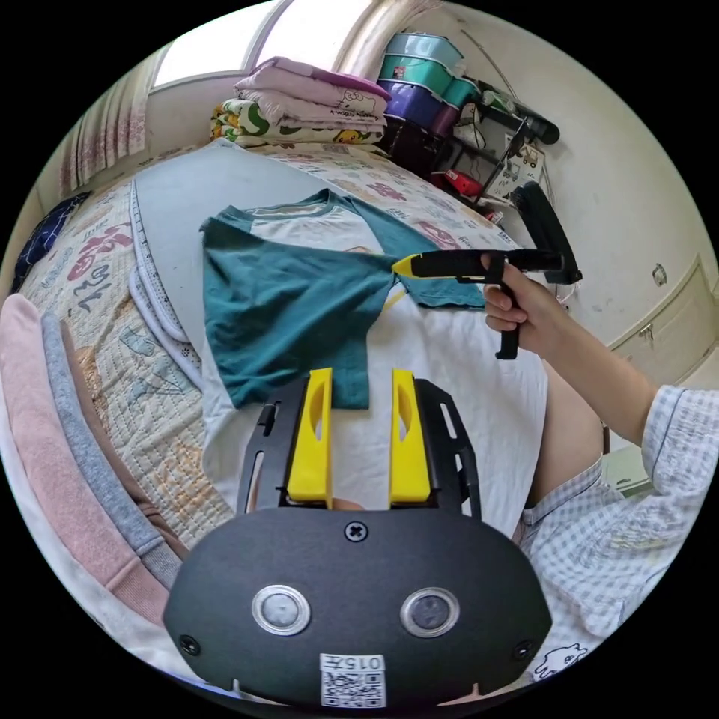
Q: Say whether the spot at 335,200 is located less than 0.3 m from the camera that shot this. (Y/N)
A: N
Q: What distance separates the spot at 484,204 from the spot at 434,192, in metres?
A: 1.146
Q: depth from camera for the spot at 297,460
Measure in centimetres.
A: 7.1
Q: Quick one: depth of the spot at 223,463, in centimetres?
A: 15.9
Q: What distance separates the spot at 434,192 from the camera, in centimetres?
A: 88.7
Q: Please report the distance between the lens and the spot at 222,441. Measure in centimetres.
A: 16.4
